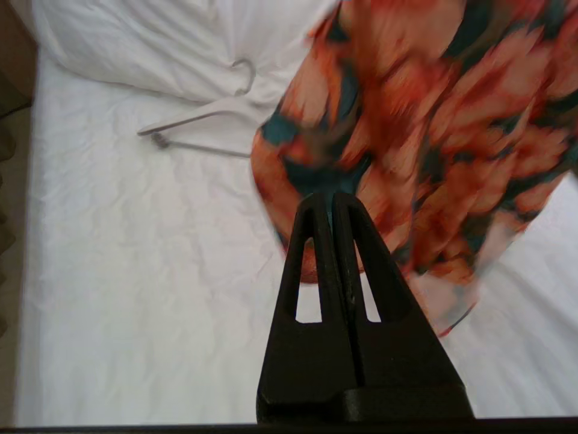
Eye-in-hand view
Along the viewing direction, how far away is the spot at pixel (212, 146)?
~37.9 inches

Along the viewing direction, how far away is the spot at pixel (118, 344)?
~28.4 inches

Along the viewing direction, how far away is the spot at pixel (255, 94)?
~38.6 inches

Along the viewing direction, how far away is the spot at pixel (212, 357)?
~27.4 inches

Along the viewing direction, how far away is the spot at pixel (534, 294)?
~27.5 inches

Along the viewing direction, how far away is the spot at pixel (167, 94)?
~40.7 inches

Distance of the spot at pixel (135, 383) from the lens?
~26.7 inches

